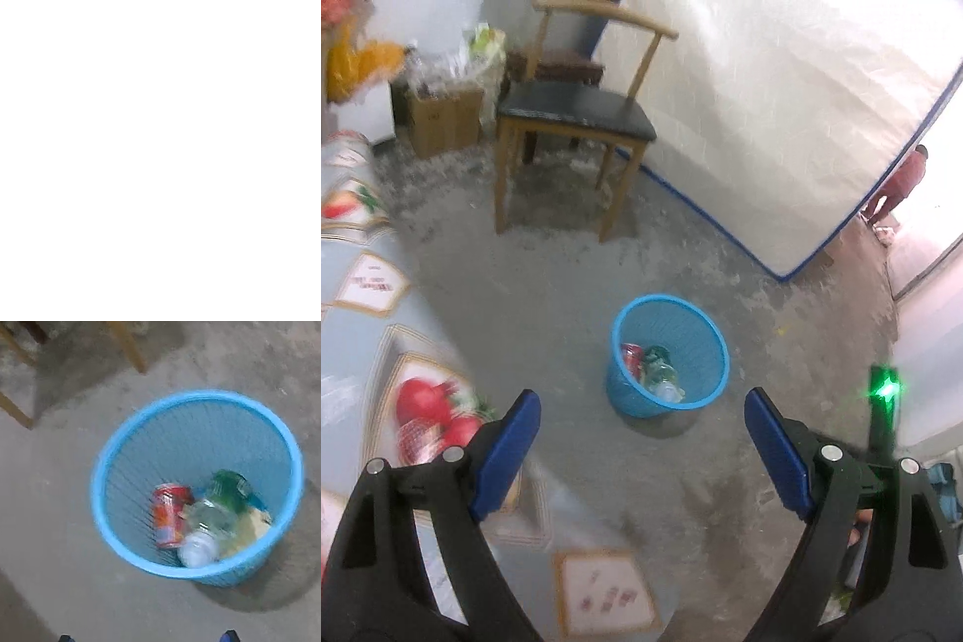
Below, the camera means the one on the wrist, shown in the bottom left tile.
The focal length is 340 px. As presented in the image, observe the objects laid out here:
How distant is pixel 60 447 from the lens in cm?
81.5

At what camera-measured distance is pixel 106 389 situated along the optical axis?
86.2 cm

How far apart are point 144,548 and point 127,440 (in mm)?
149

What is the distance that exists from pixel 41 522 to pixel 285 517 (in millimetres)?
559

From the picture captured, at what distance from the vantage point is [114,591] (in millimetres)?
582

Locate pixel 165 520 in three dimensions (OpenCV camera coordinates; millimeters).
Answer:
(8, 57, 492)

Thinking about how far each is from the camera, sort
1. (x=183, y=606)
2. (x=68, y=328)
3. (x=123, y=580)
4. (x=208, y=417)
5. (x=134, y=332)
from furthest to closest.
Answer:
(x=68, y=328) → (x=134, y=332) → (x=123, y=580) → (x=183, y=606) → (x=208, y=417)

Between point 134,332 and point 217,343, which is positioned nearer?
point 217,343

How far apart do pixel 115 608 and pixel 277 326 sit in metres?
0.781

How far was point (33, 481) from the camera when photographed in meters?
0.793

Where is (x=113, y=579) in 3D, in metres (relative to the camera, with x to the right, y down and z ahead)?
(-0.086, 0.177, 0.595)

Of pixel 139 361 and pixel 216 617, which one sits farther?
pixel 139 361

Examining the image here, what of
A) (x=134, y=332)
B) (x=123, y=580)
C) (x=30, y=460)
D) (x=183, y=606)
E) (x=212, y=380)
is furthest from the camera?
(x=134, y=332)

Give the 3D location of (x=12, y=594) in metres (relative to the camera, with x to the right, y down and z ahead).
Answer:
(-0.323, 0.236, 0.656)

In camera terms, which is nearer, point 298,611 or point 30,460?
point 298,611

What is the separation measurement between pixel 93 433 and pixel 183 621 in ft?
1.588

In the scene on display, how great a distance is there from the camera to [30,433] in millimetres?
894

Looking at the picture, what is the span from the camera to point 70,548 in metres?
0.661

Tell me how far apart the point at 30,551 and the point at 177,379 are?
521mm

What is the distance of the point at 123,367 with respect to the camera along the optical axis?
0.886 meters

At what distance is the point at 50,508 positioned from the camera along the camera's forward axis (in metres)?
0.730

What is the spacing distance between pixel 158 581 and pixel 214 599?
0.105m

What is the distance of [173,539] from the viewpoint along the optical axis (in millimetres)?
479
